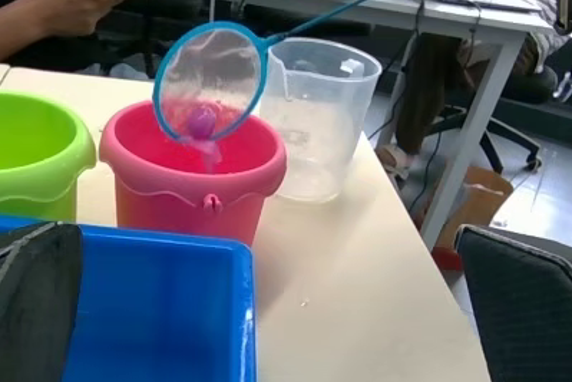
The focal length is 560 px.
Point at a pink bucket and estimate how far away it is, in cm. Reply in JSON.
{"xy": [167, 190], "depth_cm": 29.9}
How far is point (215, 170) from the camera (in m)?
0.394
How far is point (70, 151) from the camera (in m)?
0.314
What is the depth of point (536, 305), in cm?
7.7
